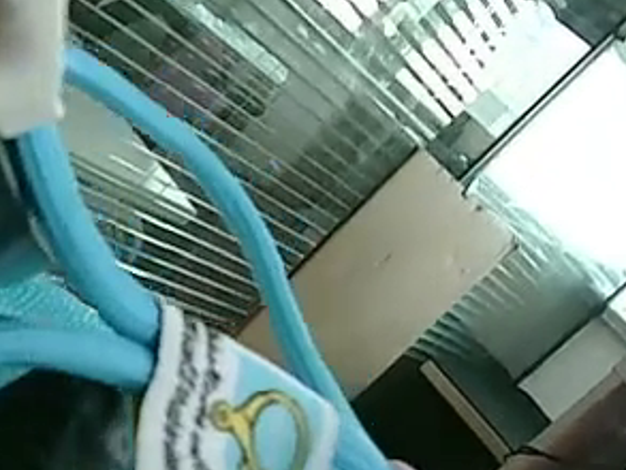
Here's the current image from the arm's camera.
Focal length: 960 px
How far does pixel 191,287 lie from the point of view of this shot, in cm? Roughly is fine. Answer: 143 cm or so.
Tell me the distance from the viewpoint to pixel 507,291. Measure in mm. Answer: About 2143 mm.
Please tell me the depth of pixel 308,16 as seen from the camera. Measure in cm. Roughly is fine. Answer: Roughly 116 cm.
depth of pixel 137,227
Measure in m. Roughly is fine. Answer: Depth: 1.27 m.
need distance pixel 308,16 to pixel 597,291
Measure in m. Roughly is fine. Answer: approx 1.54 m
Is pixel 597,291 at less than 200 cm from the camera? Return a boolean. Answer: False
